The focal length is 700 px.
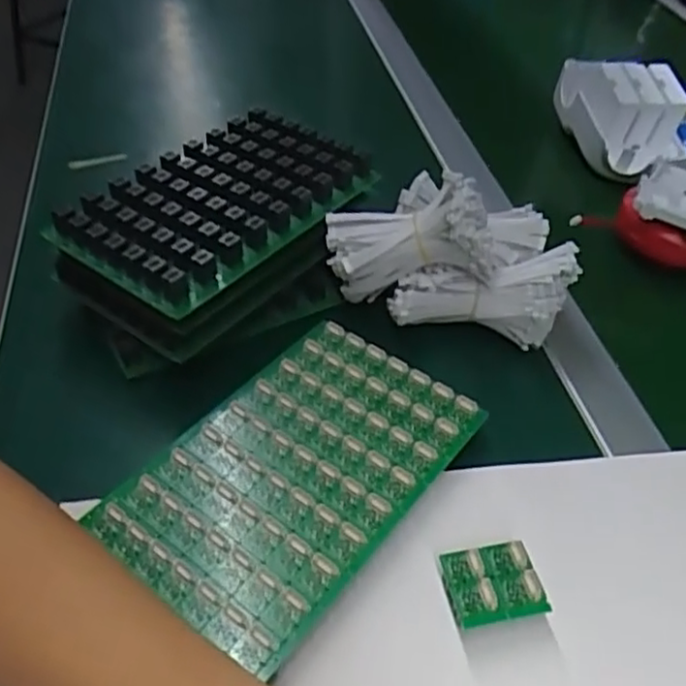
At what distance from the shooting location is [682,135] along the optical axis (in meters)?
0.66

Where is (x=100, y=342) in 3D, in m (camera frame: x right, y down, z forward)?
(-0.151, 0.000, 0.436)

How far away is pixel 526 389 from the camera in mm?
461

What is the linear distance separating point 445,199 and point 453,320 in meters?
0.08

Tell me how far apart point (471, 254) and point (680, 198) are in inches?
7.86

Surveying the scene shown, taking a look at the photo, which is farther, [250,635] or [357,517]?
[357,517]

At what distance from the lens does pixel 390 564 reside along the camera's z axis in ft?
1.13

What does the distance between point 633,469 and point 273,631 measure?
0.22 m

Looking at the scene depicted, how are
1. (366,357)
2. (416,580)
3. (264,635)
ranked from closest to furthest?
(264,635)
(416,580)
(366,357)

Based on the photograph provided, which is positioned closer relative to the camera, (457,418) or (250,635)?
(250,635)

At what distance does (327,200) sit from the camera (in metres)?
0.46

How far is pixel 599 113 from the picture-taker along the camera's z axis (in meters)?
0.64

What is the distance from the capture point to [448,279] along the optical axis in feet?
1.44

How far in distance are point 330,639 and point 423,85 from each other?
2.087 ft

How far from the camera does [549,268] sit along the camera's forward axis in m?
0.43

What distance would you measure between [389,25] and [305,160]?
0.55m

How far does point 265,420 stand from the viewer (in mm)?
390

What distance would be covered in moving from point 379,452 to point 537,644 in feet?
0.39

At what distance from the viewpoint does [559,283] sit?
17.34 inches

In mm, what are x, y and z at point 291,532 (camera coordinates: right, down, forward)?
(-25, 92, 340)

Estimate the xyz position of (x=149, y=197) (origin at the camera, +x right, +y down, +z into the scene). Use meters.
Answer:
(-0.118, -0.089, 0.430)

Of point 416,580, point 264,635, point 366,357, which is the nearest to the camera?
point 264,635

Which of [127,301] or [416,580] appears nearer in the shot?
[416,580]
